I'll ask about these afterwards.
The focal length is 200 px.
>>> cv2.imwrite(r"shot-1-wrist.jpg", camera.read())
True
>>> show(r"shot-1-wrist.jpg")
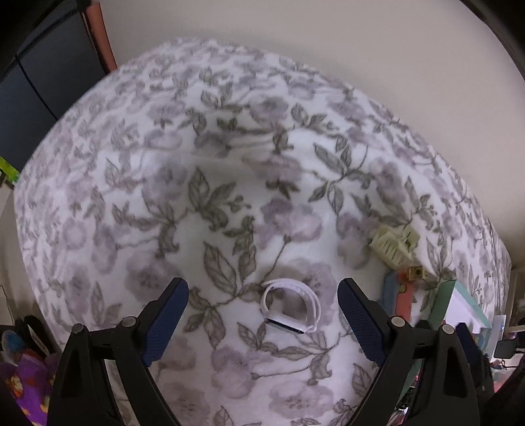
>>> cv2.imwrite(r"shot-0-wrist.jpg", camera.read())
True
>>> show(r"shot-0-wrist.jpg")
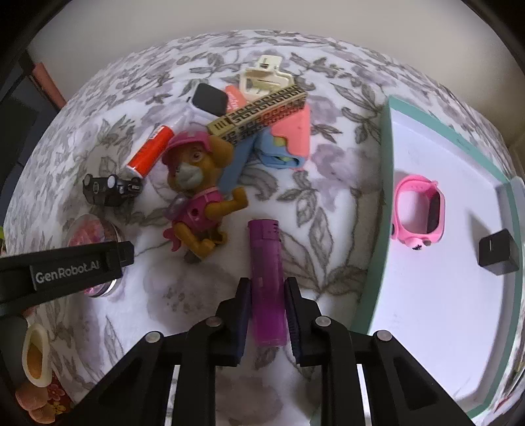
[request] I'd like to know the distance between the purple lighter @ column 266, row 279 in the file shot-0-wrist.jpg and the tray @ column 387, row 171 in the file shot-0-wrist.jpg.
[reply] 0.115 meters.
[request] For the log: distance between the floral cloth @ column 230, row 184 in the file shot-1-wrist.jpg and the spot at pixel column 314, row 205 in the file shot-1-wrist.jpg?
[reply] 0.100 meters.
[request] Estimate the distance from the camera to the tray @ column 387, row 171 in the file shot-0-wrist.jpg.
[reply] 0.124 meters.
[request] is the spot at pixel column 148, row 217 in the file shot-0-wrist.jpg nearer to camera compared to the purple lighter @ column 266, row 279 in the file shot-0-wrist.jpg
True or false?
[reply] False.
